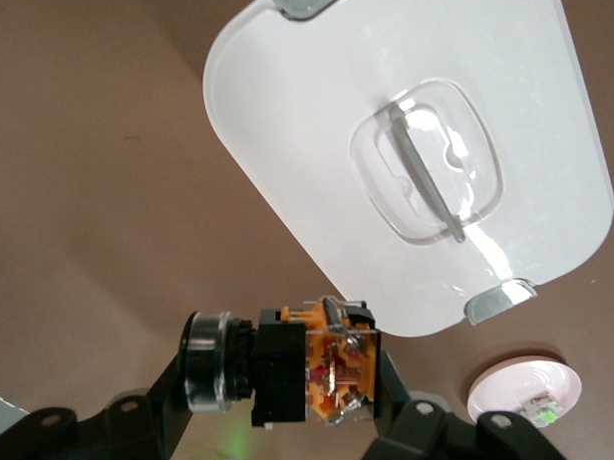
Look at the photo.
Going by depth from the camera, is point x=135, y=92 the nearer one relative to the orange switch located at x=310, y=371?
no
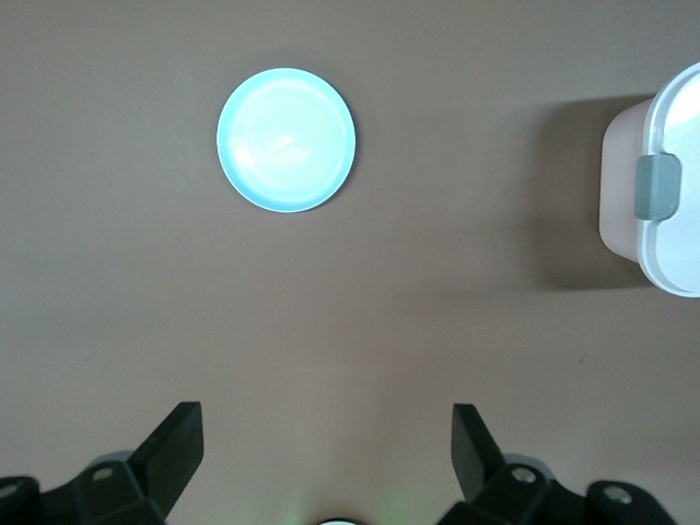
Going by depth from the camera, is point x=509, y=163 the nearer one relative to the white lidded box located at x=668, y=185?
no
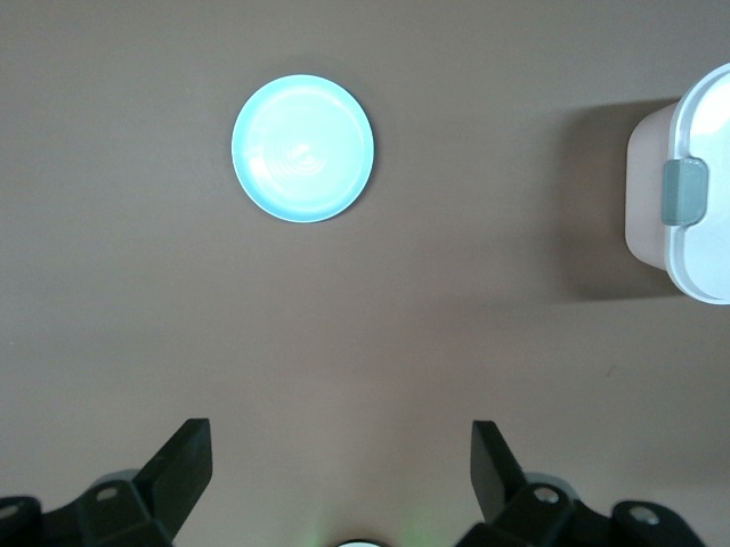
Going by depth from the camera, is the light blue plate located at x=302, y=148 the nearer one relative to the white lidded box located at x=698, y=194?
no
